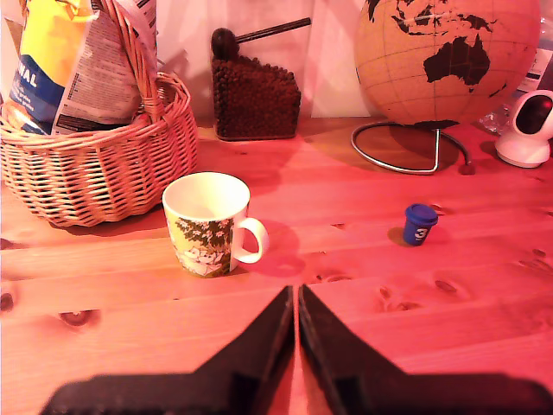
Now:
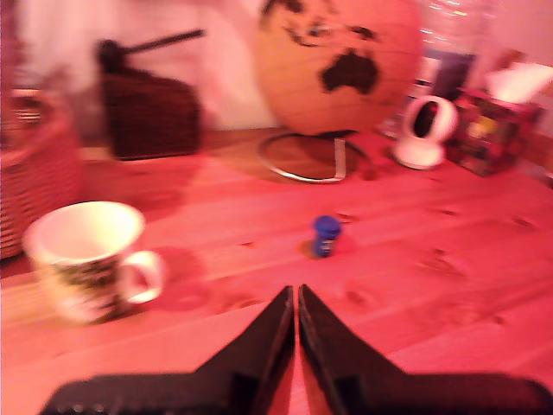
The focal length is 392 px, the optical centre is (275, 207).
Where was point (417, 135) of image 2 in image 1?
[524, 131]
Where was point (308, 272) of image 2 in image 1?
[397, 258]
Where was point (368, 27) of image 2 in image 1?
[480, 15]
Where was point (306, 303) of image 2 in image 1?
on the gripper
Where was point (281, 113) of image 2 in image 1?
[378, 102]
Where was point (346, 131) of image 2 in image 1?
[445, 122]
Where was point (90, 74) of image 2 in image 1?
[203, 61]
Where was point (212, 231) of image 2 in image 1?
[305, 210]
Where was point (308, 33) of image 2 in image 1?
[415, 21]
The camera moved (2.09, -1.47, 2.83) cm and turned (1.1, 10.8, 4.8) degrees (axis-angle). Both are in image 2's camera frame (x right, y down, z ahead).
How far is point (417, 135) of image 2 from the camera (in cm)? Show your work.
Same point in image 1: (524, 131)
Lens distortion: small
Without the rotation = (524, 131) rotated by (-1.1, -10.8, -4.8) degrees = (424, 130)
Shift in x = 424 - 417 = 7 px, too small to triangulate
Depth ≈ 65.4 cm
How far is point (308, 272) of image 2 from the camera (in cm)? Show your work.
Same point in image 1: (397, 258)
Lens distortion: small
Without the rotation = (397, 258) rotated by (-1.1, -10.8, -4.8) degrees = (324, 257)
Shift in x = 324 - 308 = 16 px
Pixels from centre = 324 - 275 = 49 px
Depth = (focal length * move right - pixels from centre * move ahead) / shift = (392 * 2.09 - 49 * 2.83) / 16 = (819.28 - 138.67) / 16 = 680.61 / 16 = 42.5 cm
